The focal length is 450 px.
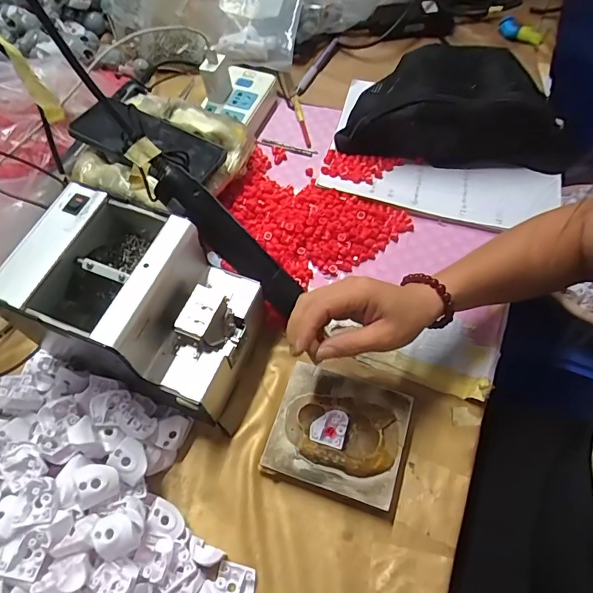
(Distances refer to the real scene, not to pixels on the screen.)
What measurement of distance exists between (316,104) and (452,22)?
347 millimetres

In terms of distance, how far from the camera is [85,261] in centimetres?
37.7

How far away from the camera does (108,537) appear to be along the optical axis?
0.336 meters

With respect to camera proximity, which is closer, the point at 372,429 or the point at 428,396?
the point at 372,429

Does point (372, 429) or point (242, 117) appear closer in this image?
point (372, 429)

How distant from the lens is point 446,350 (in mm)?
482

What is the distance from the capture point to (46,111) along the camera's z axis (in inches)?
18.29

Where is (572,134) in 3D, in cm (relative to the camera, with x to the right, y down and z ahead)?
(42.5, -24.9, 70.6)

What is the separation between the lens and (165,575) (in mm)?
349

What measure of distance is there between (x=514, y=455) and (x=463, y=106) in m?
0.430

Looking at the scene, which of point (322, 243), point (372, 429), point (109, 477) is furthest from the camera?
point (322, 243)

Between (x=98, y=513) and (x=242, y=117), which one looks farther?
(x=242, y=117)

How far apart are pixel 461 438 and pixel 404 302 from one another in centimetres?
17.0

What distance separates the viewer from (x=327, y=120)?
684mm

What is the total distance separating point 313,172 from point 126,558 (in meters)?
0.484

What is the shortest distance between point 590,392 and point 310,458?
819 mm

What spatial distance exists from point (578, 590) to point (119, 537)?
42.6 centimetres

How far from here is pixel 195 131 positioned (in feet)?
1.804

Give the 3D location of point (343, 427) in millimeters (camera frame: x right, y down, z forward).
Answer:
(43, 120, 408)

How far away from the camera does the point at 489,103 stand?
585mm

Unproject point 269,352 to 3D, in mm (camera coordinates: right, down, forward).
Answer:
(-29, 59, 476)

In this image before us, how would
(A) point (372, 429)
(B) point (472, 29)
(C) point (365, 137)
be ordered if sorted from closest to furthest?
(A) point (372, 429), (C) point (365, 137), (B) point (472, 29)

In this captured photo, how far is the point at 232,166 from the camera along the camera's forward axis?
1.864 ft
